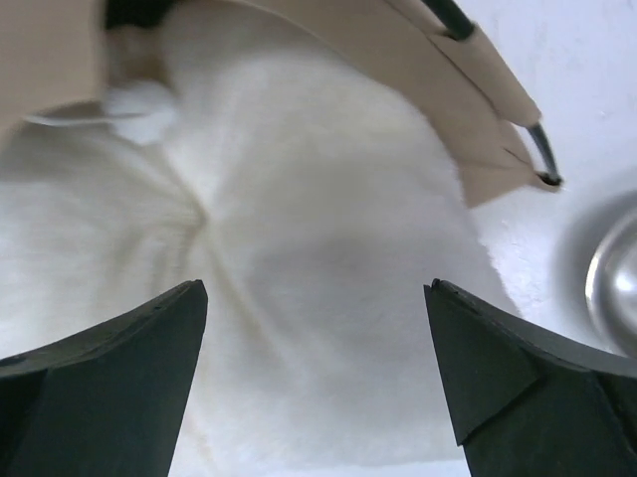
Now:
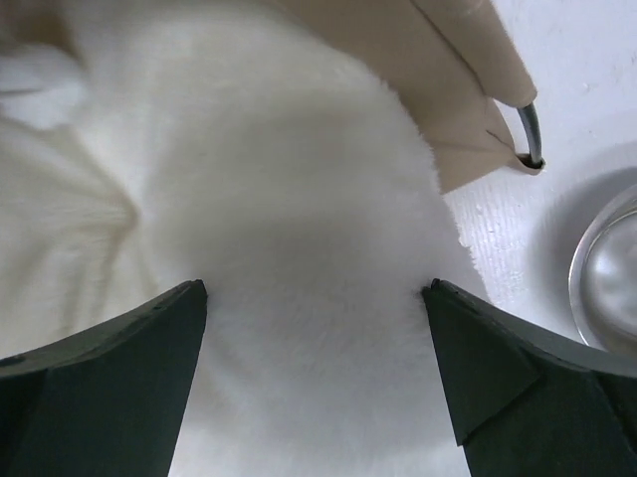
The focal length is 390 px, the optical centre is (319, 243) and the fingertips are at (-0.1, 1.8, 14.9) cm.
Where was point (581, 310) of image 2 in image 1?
[601, 319]
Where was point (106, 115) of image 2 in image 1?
[192, 134]
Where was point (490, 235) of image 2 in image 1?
[515, 247]
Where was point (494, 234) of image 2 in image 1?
[518, 247]
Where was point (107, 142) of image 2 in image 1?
[189, 156]
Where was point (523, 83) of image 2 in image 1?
[529, 109]
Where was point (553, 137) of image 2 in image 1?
[573, 158]
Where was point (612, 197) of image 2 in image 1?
[626, 211]
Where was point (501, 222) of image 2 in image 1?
[525, 236]
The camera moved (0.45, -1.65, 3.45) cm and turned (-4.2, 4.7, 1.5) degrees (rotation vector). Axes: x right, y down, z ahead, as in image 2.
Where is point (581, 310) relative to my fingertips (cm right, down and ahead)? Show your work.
Match in image 1: (601, 319)
Lens distortion: small
Without the rotation = (601, 319) rotated by (4.2, -4.7, -1.5) degrees = (554, 280)
Parallax in y = 280 - 310 = -30 px
Pixels from centre = 280 - 243 = 37 px
Depth = (focal length * move down - pixels from centre * move ahead) / parallax = (390 * (-1.65) - 37 * 3.45) / (-30) = (-643.5 - 127.65) / (-30) = -771.15 / (-30) = 25.7 cm
Right of the camera ≈ 17.5 cm
Down from the camera ≈ 4.5 cm
Offset = (right, down, depth) - fingertips = (17.5, 4.5, 25.7) - (-0.1, 1.8, 14.9) = (17.6, 2.7, 10.8) cm
If I closed now, would that point be between the fingertips? no
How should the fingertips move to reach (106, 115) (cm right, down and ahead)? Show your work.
Match in image 1: (192, 134)
Lens distortion: small
Without the rotation = (192, 134) rotated by (4.2, -4.7, -1.5) degrees = (149, 102)
Parallax in x = 149 - 106 = 43 px
Pixels from centre = 149 - 319 = -170 px
Depth = (focal length * move right - pixels from centre * move ahead) / parallax = (390 * 0.45 - (-170) * 3.45) / 43 = (175.5 - (-586.5)) / 43 = 762 / 43 = 17.7 cm
Right of the camera ≈ -9.8 cm
Down from the camera ≈ -5.9 cm
Offset = (right, down, depth) - fingertips = (-9.8, -5.9, 17.7) - (-0.1, 1.8, 14.9) = (-9.7, -7.7, 2.8) cm
If I closed now, would that point be between the fingertips? no
